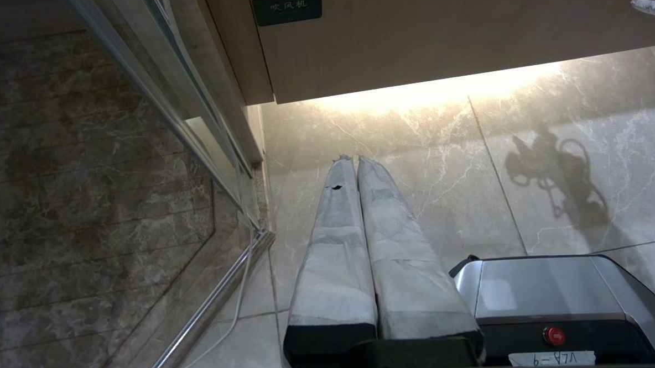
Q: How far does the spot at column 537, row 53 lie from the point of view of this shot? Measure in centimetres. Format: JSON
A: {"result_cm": 73.5}
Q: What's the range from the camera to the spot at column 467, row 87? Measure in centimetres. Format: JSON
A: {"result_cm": 96.7}
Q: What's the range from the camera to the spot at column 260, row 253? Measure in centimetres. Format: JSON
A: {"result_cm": 80.3}
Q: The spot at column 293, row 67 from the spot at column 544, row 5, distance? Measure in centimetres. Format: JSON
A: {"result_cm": 44.3}
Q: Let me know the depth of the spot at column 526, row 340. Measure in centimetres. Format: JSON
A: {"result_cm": 52.5}
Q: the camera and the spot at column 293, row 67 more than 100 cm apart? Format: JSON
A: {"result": false}
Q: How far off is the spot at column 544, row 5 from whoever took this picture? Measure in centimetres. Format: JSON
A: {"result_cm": 61.8}
